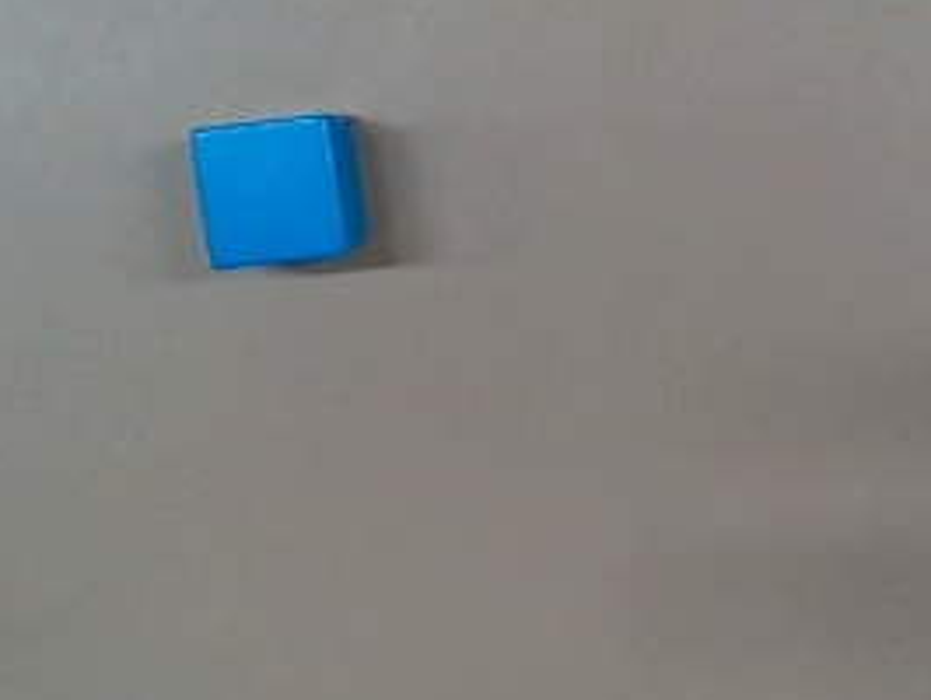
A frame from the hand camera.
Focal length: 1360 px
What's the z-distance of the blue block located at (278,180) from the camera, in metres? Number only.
0.470
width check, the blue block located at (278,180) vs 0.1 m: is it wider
no
